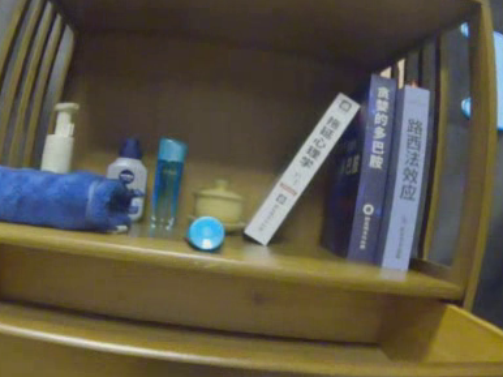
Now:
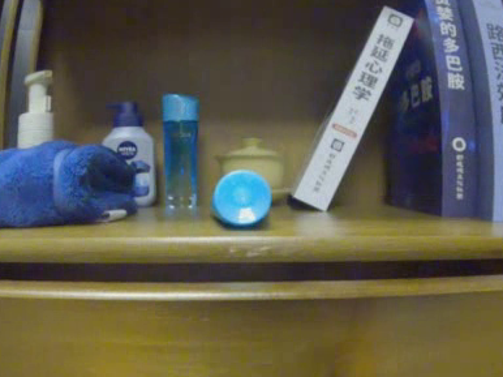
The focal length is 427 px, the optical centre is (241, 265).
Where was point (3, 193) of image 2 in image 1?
[52, 205]
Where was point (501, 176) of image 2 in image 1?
[392, 236]
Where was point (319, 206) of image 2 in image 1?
[262, 241]
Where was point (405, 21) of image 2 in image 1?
[353, 107]
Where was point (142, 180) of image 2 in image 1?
[135, 202]
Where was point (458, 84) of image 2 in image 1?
[377, 164]
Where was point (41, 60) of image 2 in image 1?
[67, 85]
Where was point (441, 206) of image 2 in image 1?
[347, 253]
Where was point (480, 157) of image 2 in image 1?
[382, 220]
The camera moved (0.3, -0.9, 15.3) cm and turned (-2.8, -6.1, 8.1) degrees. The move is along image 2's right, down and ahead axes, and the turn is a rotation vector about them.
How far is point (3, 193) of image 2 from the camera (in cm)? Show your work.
Match in image 1: (52, 205)
Lens distortion: too large to triangulate
Depth ≈ 24.1 cm
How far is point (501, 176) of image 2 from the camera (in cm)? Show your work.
Match in image 1: (392, 236)
Lens distortion: too large to triangulate
Depth ≈ 29.6 cm
